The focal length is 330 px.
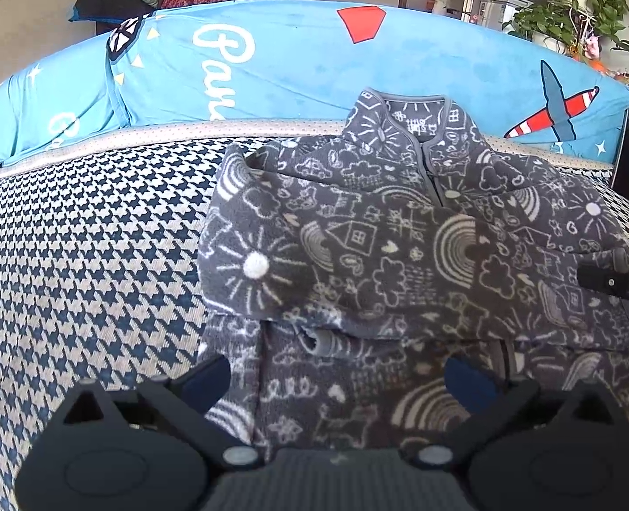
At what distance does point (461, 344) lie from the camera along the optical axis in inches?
7.20

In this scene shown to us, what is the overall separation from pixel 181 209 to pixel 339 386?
0.705 feet

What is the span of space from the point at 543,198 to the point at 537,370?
190 mm

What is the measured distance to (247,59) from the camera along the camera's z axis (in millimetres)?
356

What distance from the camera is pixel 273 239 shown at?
0.211m

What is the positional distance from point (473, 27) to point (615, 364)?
42.2 centimetres

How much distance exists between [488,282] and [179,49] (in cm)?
43.9

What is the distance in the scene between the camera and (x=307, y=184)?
0.273 metres

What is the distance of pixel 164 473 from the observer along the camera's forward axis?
1.93 inches

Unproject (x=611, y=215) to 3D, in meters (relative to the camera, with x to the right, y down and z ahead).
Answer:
(0.293, -0.048, 0.226)

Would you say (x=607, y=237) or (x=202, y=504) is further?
(x=607, y=237)

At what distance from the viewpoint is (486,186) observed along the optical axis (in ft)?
0.994

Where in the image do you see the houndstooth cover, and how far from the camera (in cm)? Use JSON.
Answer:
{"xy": [86, 259], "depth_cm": 25.8}

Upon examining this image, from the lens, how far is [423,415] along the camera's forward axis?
153 mm

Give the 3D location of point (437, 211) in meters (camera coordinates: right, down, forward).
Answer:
(0.098, -0.036, 0.251)

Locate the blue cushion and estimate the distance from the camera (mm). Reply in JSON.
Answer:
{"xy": [285, 64], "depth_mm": 361}

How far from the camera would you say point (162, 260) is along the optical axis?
254 millimetres

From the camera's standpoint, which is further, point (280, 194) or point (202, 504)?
point (280, 194)

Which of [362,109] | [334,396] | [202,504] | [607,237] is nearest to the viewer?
[202,504]
